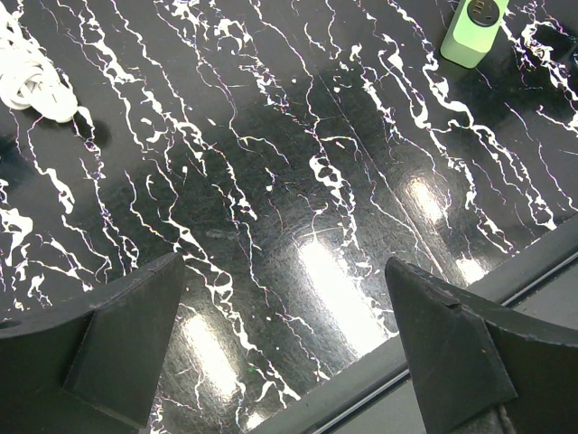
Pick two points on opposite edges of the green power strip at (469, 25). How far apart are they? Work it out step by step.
Physical size: about 4.9 cm
Opposite edges: (452, 19), (494, 36)
Size in the image = sqrt((494 - 452)^2 + (36 - 19)^2) = 45 px
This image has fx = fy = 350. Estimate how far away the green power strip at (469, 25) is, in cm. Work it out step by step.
Distance = focal length * physical size / size in the image = 350 * 4.9 / 45 = 38.1 cm
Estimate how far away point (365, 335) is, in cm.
35.4
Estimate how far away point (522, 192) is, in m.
0.389
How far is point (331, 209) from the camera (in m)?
0.372
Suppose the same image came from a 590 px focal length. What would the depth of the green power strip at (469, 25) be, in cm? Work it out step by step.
Distance = focal length * physical size / size in the image = 590 * 4.9 / 45 = 64.2 cm
